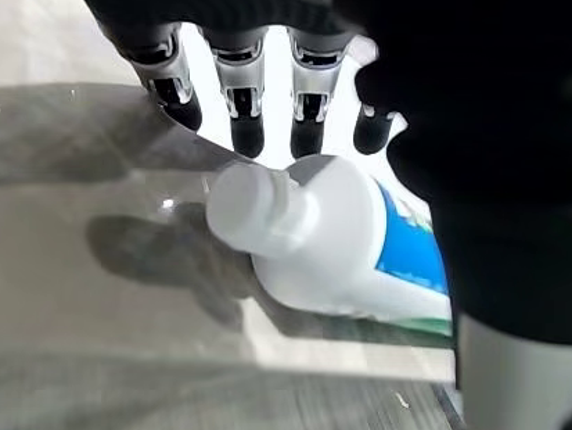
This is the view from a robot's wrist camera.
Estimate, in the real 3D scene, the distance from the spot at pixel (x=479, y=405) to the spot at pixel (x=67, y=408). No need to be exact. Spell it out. ten centimetres
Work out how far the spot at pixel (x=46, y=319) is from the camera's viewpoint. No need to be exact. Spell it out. twelve centimetres
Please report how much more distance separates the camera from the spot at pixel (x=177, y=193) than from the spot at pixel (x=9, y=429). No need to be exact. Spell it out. six centimetres
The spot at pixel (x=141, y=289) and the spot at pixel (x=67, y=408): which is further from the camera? the spot at pixel (x=141, y=289)
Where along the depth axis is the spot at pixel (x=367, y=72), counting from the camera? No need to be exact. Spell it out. seven centimetres
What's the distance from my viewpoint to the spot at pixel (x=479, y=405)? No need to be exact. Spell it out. eight centimetres
